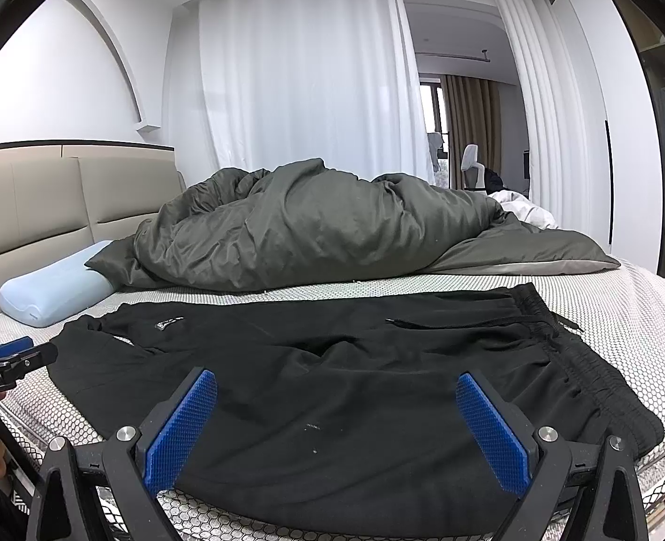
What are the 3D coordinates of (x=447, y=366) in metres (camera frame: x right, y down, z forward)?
(0.116, 0.096, 0.265)

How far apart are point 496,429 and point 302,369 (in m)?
0.215

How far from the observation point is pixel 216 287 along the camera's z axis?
0.748 meters

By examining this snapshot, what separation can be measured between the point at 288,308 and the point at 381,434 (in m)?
0.382

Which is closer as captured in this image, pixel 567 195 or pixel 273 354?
pixel 273 354

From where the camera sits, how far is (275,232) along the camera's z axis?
718mm

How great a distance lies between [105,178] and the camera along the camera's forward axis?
1239 millimetres

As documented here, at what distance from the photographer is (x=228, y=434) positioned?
21.0cm

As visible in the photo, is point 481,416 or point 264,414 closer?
point 481,416

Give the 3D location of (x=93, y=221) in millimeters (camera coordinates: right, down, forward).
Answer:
(-1273, -282, 1137)

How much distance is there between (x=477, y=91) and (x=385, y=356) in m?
4.161

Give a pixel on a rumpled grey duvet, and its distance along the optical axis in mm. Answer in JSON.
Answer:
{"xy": [323, 229], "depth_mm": 691}

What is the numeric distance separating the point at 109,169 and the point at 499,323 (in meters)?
1.945

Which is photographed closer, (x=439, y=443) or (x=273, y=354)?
(x=439, y=443)

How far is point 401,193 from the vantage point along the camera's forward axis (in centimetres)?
74.8

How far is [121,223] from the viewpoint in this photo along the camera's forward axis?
132.9 centimetres

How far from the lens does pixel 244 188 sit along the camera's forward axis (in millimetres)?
1091

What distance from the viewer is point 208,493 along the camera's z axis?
15.0 cm

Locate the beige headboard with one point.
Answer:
(41,201)

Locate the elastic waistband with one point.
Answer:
(596,381)
